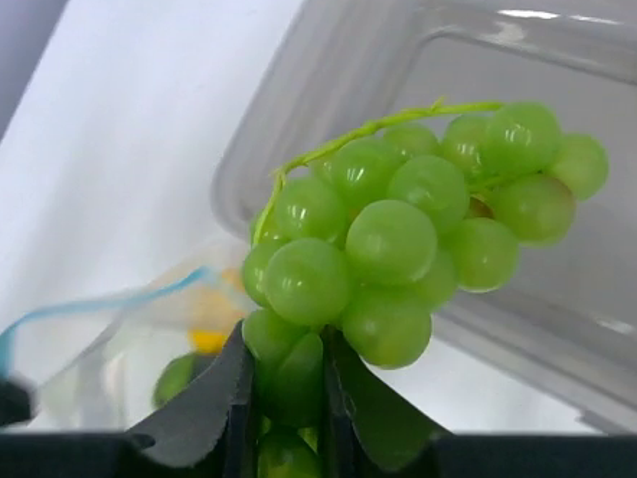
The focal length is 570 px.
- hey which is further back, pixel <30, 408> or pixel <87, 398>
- pixel <87, 398>
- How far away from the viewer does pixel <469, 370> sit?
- ~43.0 centimeters
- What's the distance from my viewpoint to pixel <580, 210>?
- ~43.1 centimeters
